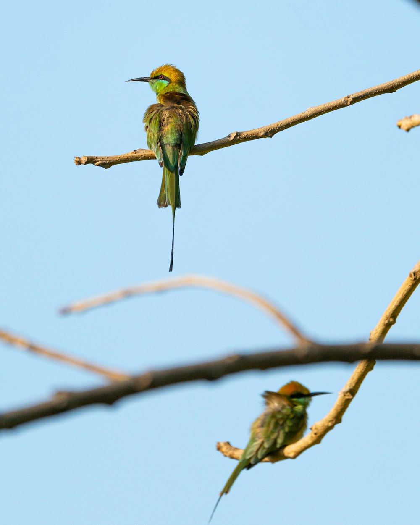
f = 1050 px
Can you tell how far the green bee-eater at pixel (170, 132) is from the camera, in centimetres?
99.2 centimetres
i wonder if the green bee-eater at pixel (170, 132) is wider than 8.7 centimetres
No
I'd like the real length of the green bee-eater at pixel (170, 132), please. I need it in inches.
7.8 inches
